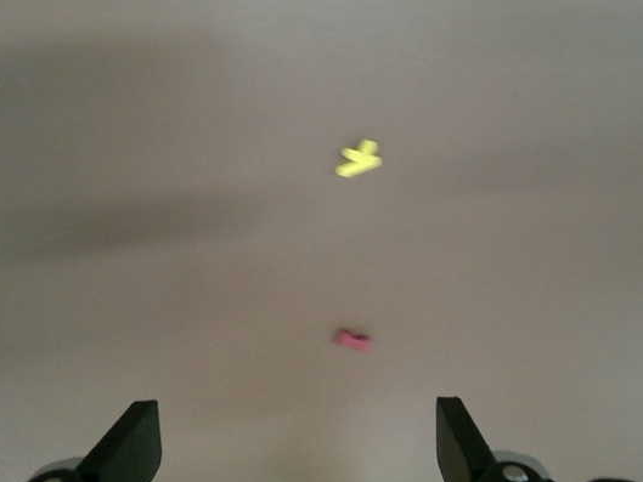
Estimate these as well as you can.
The scene depth at the yellow letter @ 357,160 is 37.7 cm.
Looking through the camera, the surface at 477,304 is about 47.7 cm away.
Measured from the camera, the surface at 277,243 is 40.1 cm away.
The distance separating the surface at 125,58 and the yellow letter @ 357,160 is roughly 18.3 cm.
Measured from the camera, the closer of the surface at 125,58 and the surface at 514,78 is the surface at 125,58.
The image puts the surface at 300,57 at a depth of 34.1 cm.
Along the camera's viewing axis, the surface at 9,73 is 30.8 cm out.
The depth of the surface at 41,359 is 40.2 cm.
